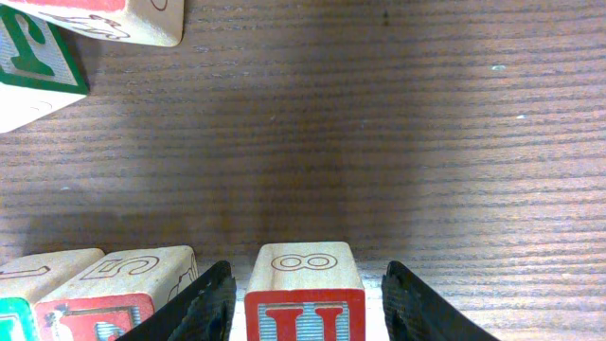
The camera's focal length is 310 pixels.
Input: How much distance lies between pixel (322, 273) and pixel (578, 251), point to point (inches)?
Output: 3.6 in
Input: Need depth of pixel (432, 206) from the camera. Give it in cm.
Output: 10.3 cm
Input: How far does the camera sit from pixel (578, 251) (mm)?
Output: 105 mm
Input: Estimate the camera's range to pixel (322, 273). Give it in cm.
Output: 8.2 cm
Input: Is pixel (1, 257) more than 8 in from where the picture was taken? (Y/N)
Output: N
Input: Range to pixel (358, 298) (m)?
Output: 0.075 m
